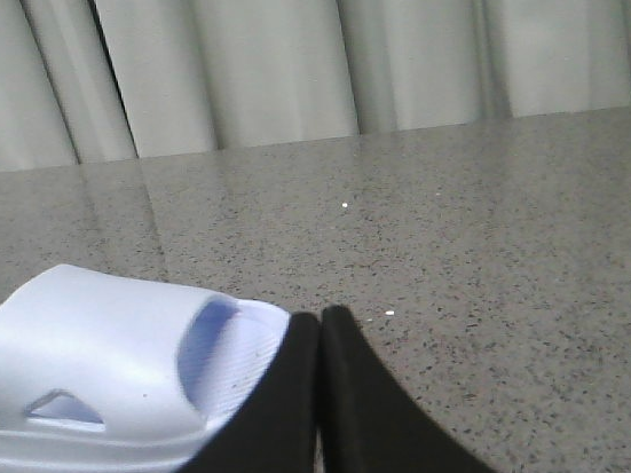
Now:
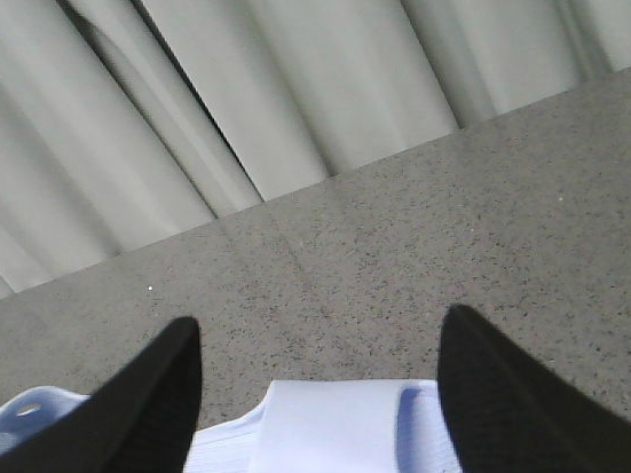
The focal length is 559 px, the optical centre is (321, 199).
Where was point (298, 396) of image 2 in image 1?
[86, 279]
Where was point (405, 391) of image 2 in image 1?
[216, 305]
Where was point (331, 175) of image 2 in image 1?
[219, 148]
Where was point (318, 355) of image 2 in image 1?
hidden
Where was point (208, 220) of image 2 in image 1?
[70, 163]
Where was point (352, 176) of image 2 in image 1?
[240, 152]
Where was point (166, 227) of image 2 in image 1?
[18, 159]
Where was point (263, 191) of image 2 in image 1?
[141, 147]
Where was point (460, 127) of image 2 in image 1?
[361, 133]
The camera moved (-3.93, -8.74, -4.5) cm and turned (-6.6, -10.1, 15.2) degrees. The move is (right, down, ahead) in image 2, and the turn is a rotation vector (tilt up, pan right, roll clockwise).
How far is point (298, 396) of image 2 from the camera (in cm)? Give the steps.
Match in image 1: (86, 279)
Lens distortion: small
Corrected for the turn = (86, 279) rotated by (6.6, 10.1, -15.2) degrees = (215, 254)
Disparity in y = 254 - 396 = -142 px
Pixels from centre = 254 - 199 = 55 px
Depth = (focal length · move down - pixels from centre · move ahead) / disparity = (559 · (-8.74) - 55 · (-4.5)) / (-142) = (-4885.66 - (-247.5)) / (-142) = -4638.16 / (-142) = 32.7 cm
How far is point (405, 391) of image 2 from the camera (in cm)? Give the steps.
Match in image 1: (216, 305)
Lens distortion: small
Corrected for the turn = (216, 305) rotated by (6.6, 10.1, -15.2) degrees = (338, 249)
Disparity in y = 249 - 391 = -142 px
Pixels from centre = 249 - 199 = 50 px
Depth = (focal length · move down - pixels from centre · move ahead) / disparity = (559 · (-8.74) - 50 · (-4.5)) / (-142) = (-4885.66 - (-225)) / (-142) = -4660.66 / (-142) = 32.8 cm
